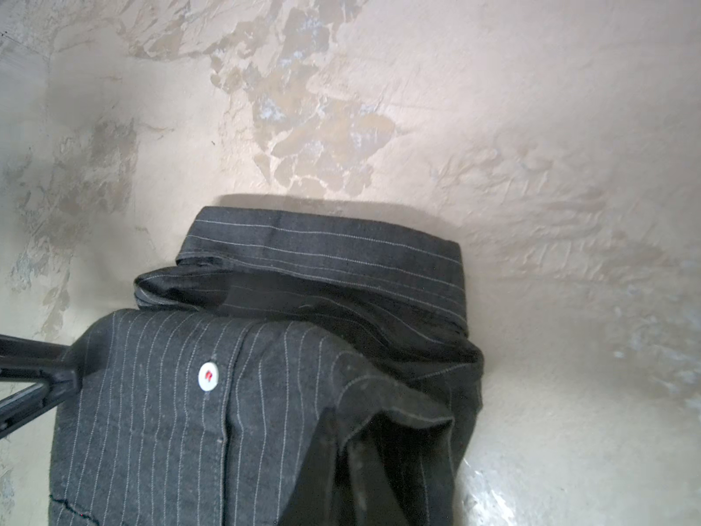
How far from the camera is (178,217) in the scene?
0.225 m

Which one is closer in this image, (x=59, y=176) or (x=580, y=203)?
(x=580, y=203)

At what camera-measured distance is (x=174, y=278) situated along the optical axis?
0.590ft

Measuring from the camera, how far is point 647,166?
126 millimetres

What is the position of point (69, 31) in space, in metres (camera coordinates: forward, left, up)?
(0.310, 0.308, 0.236)

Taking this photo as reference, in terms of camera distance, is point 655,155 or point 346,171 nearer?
point 655,155

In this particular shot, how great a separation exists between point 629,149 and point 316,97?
16.1 centimetres

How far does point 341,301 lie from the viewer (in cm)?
15.0

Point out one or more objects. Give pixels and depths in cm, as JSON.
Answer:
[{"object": "grey pinstripe shirt", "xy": [154, 410], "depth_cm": 15.0}, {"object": "white button", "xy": [207, 376], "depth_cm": 13.9}]

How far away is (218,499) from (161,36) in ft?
1.065

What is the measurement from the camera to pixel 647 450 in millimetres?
120

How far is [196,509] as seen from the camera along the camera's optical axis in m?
0.135

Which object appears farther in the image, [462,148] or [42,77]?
[42,77]

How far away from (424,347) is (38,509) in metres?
0.391

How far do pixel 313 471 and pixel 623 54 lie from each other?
192 mm

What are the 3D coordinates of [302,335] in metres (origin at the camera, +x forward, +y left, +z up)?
(0.126, 0.021, -0.029)

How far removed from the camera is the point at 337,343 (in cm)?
11.7

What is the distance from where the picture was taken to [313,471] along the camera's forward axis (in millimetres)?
68
